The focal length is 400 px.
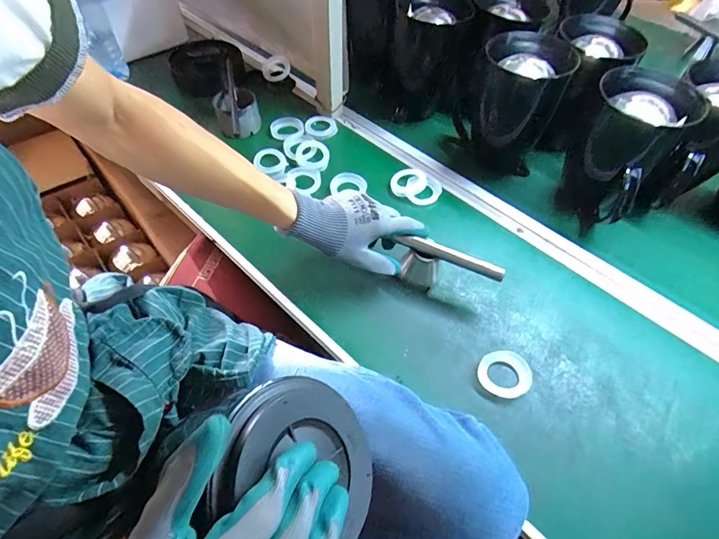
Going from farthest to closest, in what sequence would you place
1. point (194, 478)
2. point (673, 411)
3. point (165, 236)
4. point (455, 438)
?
1. point (165, 236)
2. point (673, 411)
3. point (455, 438)
4. point (194, 478)

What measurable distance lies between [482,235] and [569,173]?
204mm

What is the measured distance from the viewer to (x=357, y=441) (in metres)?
0.291

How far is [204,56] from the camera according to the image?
78.0 centimetres

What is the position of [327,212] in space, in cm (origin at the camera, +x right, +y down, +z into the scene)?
(-3.7, -6.6, 46.4)

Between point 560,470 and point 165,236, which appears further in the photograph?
point 165,236

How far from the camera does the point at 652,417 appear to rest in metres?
0.463

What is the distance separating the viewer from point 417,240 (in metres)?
0.518

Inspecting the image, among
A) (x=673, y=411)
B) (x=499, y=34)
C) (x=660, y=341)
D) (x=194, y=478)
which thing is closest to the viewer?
(x=194, y=478)

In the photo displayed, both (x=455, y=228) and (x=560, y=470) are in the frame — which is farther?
(x=455, y=228)

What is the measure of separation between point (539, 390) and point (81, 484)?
465 mm

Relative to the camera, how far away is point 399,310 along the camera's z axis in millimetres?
542

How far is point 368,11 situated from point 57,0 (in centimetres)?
56.5

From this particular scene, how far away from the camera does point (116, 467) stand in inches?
12.62

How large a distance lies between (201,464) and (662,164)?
0.680 metres

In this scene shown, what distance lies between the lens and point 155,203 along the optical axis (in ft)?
2.881

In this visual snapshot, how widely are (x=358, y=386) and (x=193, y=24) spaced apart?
994mm

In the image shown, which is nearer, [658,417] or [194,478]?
[194,478]

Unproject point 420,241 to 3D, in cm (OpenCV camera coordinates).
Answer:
(7.9, -3.6, 51.8)

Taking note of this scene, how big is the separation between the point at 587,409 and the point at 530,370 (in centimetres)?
7.5

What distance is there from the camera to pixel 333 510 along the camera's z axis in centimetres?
24.5

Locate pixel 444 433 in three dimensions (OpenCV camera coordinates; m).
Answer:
(0.071, 0.138, 0.333)

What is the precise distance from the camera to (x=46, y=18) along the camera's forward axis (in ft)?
0.782
